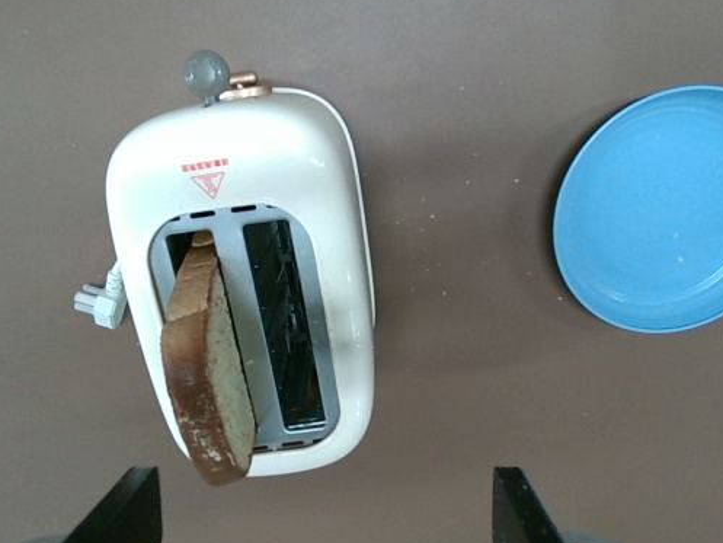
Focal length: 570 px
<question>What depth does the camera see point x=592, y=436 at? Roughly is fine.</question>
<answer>53 cm</answer>
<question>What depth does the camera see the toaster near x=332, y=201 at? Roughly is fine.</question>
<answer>30 cm</answer>
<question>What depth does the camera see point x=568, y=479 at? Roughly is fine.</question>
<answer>55 cm</answer>
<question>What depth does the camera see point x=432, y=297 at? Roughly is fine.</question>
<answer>48 cm</answer>
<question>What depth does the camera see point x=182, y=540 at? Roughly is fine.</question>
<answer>57 cm</answer>
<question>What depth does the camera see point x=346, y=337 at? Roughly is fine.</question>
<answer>32 cm</answer>
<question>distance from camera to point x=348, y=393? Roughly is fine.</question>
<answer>33 cm</answer>
